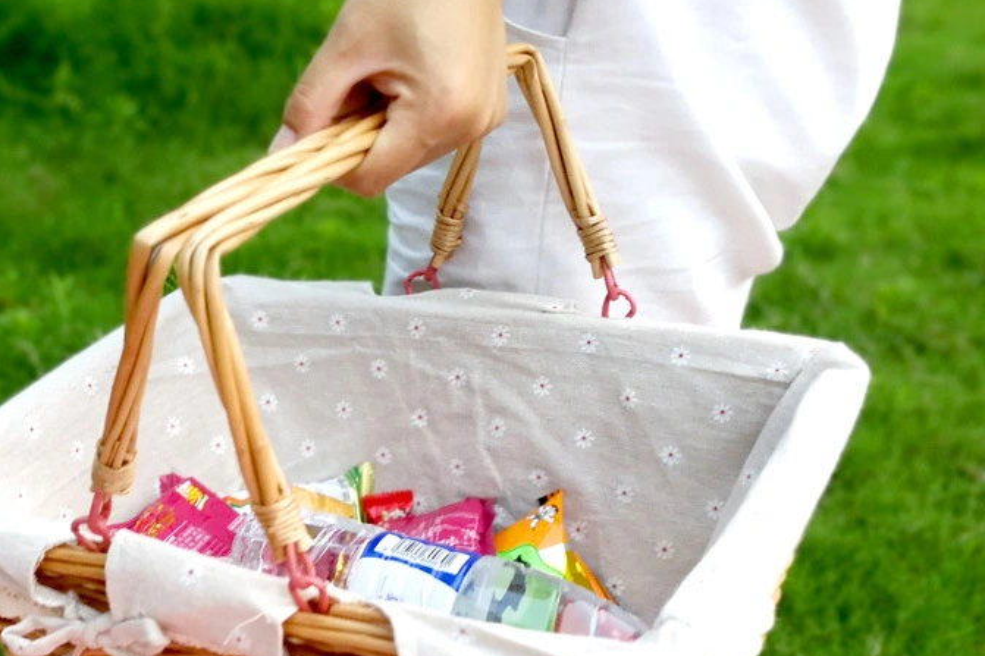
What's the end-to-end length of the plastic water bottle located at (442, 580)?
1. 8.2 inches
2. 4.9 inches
1. 8.2 inches
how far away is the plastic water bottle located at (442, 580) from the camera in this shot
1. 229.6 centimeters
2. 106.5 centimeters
2. 106.5 centimeters
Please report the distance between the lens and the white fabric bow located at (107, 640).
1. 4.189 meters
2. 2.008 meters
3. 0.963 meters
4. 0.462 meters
3. 0.963 meters
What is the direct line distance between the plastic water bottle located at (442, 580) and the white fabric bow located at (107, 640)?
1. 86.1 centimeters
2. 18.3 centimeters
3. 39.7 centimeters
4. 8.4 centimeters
2. 18.3 centimeters
